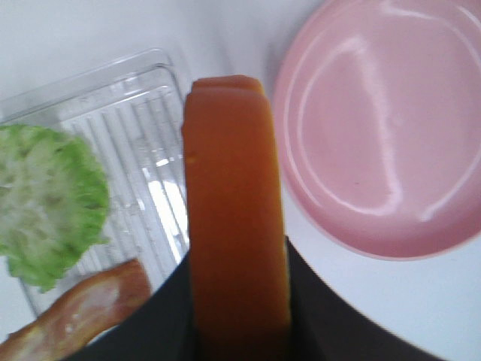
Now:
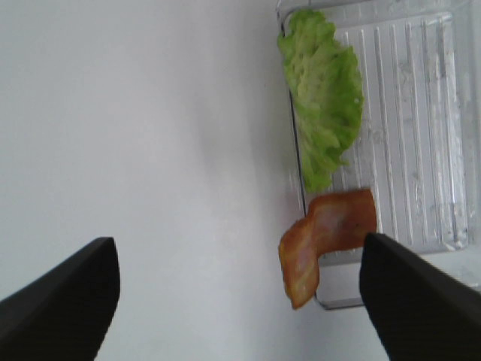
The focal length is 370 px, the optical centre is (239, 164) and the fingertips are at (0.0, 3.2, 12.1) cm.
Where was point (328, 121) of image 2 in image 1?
[72, 208]
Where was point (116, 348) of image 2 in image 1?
out of view
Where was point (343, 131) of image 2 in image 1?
[91, 213]
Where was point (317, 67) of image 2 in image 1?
[39, 165]
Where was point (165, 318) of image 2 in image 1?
out of view
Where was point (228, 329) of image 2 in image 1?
out of view
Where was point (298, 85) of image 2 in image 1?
[3, 195]
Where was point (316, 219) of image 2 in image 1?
[78, 305]
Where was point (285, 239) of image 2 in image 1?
out of view
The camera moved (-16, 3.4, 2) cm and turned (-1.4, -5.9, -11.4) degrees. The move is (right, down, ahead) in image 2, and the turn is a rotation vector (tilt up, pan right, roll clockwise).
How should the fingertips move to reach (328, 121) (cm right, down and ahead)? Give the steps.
Match in image 1: (72, 208)
Lens distortion: small
With the camera's turn undone = (72, 208) rotated by (1.4, 5.9, 11.4) degrees = (112, 169)
Parallax in x = 112 − 328 = -216 px
Pixels from centre = 112 − 239 = -127 px
Depth = (focal length × move right − pixels from centre × move ahead) / parallax = (370 × (-16) − (-127) × 2) / (-216) = (-5920 − (-254)) / (-216) = -5666 / (-216) = 26.2 cm
Right of the camera = (x − centre x) × depth / focal length = (328 − 239) × 26.2 / 370 = 6.3 cm
Down from the camera = (y − centre y) × depth / focal length = (121 − 164) × 26.2 / 370 = -3.0 cm
From the fingertips = (right, down, depth) − fingertips = (6.3, -3.0, 26.2) − (0.0, 3.2, 12.1) = (6.3, -6.2, 14.1) cm
Would the fingertips close on that exact spot? no
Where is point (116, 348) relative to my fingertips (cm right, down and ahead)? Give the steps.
Match in image 1: out of view, so can't triangulate
Depth ≈ 30.5 cm
Right of the camera ≈ -10.0 cm
Down from the camera ≈ 15.0 cm
From the fingertips = (right, down, depth) − fingertips = (-10.0, 15.0, 30.5) − (0.0, 3.2, 12.1) = (-10.0, 11.8, 18.4) cm
Would the fingertips close on that exact spot? no
